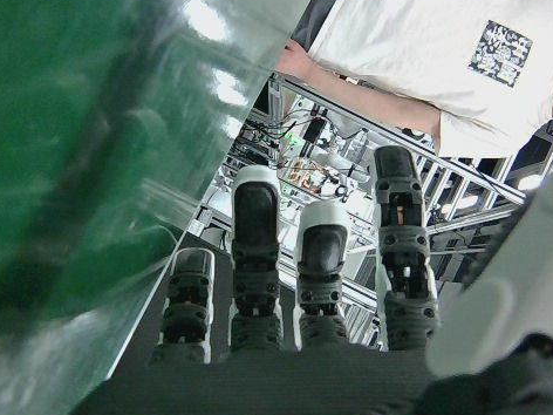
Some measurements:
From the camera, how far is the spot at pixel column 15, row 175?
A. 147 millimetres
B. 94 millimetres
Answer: B
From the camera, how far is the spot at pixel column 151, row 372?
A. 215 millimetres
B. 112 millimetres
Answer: B
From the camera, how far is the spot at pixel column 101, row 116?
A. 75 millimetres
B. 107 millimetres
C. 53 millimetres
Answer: B
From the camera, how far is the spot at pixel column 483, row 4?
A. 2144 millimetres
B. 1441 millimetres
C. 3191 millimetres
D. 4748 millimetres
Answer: B
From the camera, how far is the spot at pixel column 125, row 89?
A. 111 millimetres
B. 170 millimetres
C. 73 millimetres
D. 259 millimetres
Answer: A
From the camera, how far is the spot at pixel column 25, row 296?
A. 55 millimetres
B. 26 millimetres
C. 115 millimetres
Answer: C
